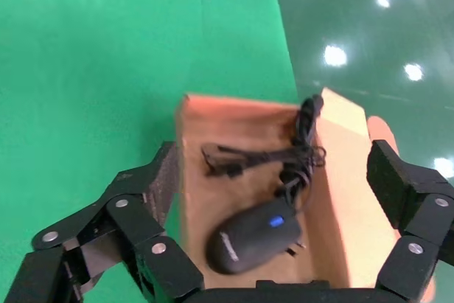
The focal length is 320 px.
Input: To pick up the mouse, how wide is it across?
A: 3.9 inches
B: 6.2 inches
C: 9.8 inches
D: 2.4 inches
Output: D
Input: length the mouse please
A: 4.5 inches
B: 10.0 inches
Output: A
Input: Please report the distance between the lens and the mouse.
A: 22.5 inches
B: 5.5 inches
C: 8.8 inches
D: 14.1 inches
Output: D
